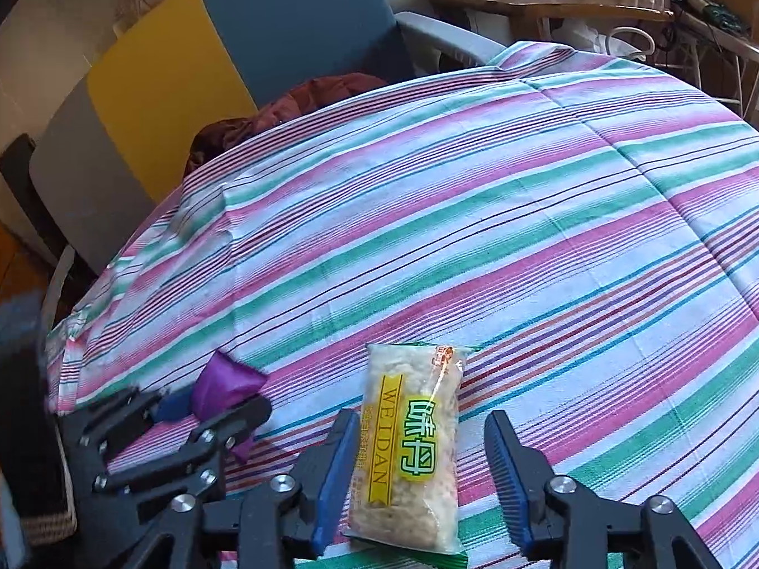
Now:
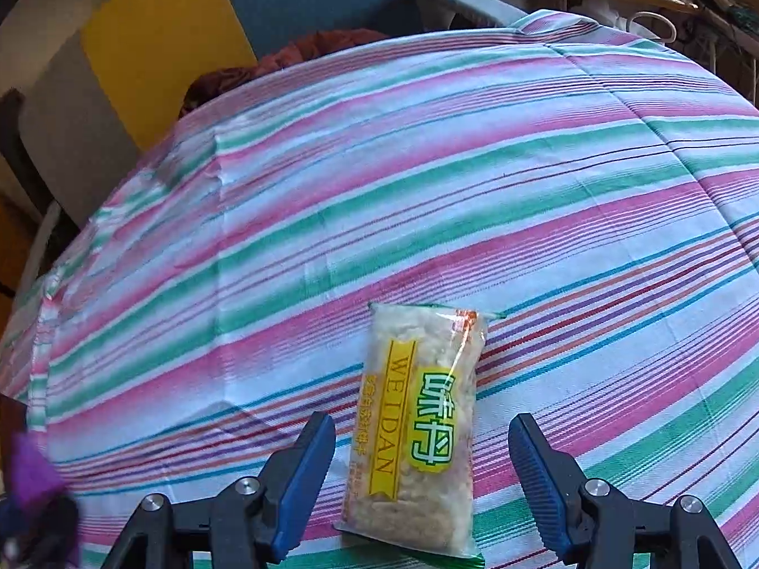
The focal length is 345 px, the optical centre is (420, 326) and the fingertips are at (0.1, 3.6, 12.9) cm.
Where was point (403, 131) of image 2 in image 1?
[392, 182]
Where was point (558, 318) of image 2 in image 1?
[530, 347]
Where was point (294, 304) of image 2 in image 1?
[303, 347]
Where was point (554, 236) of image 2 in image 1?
[526, 273]
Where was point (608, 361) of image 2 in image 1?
[578, 381]
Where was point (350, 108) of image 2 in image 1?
[344, 161]
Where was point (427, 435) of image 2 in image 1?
[412, 451]
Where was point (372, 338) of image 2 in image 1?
[369, 374]
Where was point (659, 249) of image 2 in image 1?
[626, 273]
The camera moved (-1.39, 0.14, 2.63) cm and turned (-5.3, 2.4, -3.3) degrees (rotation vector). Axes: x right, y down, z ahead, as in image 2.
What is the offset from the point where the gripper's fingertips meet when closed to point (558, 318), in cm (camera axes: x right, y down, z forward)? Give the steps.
In image 1: (530, 347)
Lens distortion: too large to triangulate
Estimated depth ≈ 14.9 cm
Right of the camera ≈ 6.3 cm
Down from the camera ≈ -0.4 cm
Offset = (right, down, depth) - fingertips = (6.3, -0.4, 14.9) - (0.1, 3.6, 12.9) = (6.2, -4.0, 2.0) cm
Between the fingers? no
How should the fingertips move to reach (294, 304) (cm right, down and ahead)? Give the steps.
In image 1: (303, 347)
Lens distortion: small
With the camera's turn undone = (303, 347) rotated by (5.3, -2.4, 3.3) degrees = (287, 308)
Parallax in x = 287 - 294 = -7 px, too small to triangulate
Estimated depth ≈ 17.5 cm
Right of the camera ≈ -6.8 cm
Down from the camera ≈ -1.2 cm
Offset = (right, down, depth) - fingertips = (-6.8, -1.2, 17.5) - (0.1, 3.6, 12.9) = (-6.9, -4.8, 4.6) cm
Between the fingers? no
